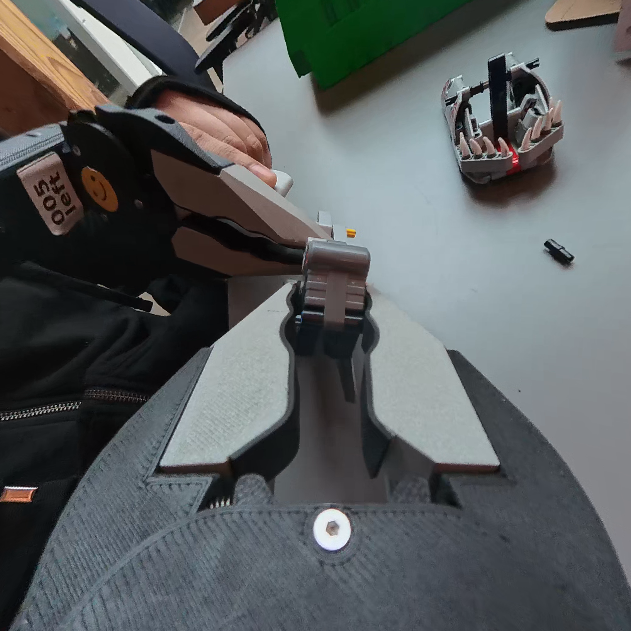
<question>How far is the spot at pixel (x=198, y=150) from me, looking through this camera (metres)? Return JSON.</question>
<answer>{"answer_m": 0.151}</answer>
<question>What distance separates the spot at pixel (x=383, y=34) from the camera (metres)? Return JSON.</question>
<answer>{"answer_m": 0.338}</answer>
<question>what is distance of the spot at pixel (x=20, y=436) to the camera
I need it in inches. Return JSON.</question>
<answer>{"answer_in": 8.8}</answer>
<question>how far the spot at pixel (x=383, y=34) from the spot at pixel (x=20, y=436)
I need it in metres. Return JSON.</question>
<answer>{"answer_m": 0.492}</answer>
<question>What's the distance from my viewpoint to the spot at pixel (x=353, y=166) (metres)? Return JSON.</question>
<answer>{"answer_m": 0.286}</answer>
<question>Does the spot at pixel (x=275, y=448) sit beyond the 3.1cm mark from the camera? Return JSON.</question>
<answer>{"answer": true}</answer>
